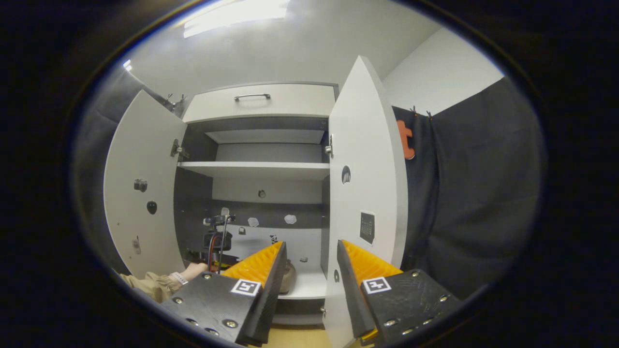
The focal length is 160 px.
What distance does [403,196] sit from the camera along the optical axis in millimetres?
120

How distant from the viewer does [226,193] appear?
603 mm

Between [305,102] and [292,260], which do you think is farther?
[292,260]

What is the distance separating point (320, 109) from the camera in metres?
0.392

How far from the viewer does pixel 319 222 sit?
0.613 meters

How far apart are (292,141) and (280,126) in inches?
6.73

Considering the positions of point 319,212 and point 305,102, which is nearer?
point 305,102

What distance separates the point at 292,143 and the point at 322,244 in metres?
0.495

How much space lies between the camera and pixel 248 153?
63.3cm

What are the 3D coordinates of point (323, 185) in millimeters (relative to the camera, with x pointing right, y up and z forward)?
(49, -37, 595)

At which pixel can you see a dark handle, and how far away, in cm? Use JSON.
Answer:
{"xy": [252, 96], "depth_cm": 38.4}

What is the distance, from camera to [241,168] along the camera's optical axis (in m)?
0.400

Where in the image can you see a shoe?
(287, 278)

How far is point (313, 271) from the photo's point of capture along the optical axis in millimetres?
525

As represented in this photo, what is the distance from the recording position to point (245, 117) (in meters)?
0.378

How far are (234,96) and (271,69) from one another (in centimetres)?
159.2

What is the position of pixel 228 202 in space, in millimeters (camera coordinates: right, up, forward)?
(-357, -122, 597)

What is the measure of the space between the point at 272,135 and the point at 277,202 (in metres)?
0.302

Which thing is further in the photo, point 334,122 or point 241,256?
point 241,256

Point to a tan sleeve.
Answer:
(144, 283)
